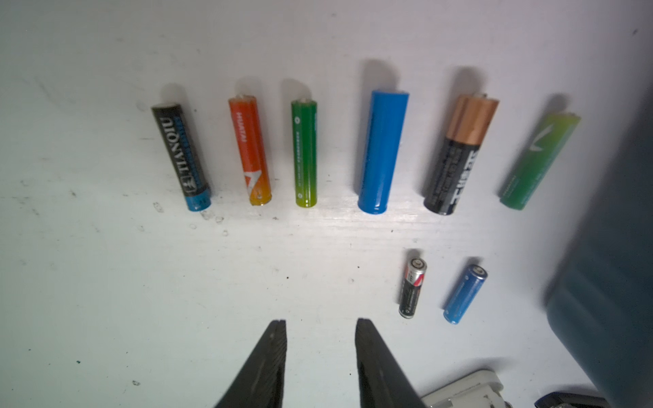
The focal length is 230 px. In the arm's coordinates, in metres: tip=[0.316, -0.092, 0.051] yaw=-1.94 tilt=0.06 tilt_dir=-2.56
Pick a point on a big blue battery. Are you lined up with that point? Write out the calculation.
Big blue battery: pixel (383, 152)
Spot straight below the gripper: (320, 256)
Gap right in the image ≈ 0.026 m
Gap up in the image ≈ 0.061 m
Image right, in the arm's axes = (cos(yaw), sin(yaw)) = (cos(-1.94), sin(-1.94)) = (-0.361, -0.933)
Image up, in the arm's axes = (-sin(yaw), cos(yaw)) = (0.933, -0.361)
Move = gap right · image right + gap up · image up = 0.026 · (-0.361, -0.933) + 0.061 · (0.933, -0.361) = (0.048, -0.046) m
Goal = tip + move = (0.316, -0.092) + (0.048, -0.046) = (0.364, -0.138) m
Distance to move = √(0.048² + (-0.046)²) = 0.066 m
Lined up (within 0.02 m)? 0.066 ≥ 0.02, so no
